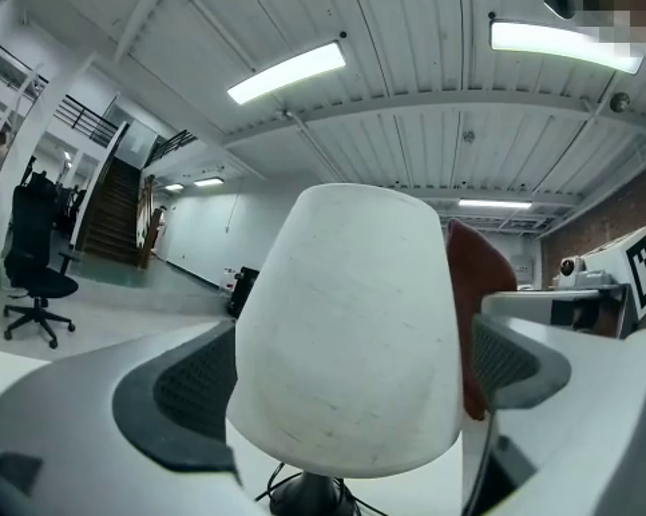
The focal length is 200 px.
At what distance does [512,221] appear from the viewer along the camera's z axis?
3.103 metres

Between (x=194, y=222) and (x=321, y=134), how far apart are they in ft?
13.645

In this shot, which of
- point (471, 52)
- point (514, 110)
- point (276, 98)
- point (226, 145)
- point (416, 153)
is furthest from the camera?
point (226, 145)

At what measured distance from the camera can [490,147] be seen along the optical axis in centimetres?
175.6

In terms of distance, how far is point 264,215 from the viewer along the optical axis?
3800 mm

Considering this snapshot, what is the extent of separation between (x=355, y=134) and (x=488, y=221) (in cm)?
354.1

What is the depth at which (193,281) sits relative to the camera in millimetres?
4373

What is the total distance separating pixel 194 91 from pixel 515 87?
3.670 meters

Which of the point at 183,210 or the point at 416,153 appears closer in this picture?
the point at 416,153

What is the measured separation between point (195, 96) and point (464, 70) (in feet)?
10.435

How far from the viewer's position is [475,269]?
134 mm

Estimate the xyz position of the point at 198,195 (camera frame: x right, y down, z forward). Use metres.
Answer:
(-3.431, -1.570, 5.005)

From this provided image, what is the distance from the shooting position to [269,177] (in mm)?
3936

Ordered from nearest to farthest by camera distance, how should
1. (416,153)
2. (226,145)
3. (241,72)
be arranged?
(241,72), (416,153), (226,145)

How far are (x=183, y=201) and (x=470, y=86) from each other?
694.4cm

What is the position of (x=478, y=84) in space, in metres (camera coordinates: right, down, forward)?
(1.370, -1.540, 1.073)

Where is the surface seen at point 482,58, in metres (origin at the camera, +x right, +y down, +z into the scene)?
(1.244, -1.588, 0.819)

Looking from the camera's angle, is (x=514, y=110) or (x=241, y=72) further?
(x=241, y=72)

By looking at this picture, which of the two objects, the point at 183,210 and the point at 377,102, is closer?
the point at 377,102

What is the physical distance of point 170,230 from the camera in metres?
5.431

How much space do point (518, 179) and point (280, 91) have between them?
3.629 m

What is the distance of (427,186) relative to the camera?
122.41 inches

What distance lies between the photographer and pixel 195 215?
4875mm
